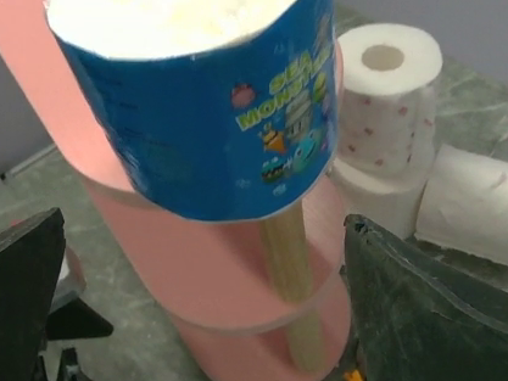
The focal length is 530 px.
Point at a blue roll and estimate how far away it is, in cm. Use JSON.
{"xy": [206, 100], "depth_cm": 18.3}
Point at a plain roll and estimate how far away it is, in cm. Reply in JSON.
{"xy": [480, 202], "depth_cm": 52.9}
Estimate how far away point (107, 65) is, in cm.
17.7
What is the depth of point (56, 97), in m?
0.330
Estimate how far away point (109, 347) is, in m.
0.604
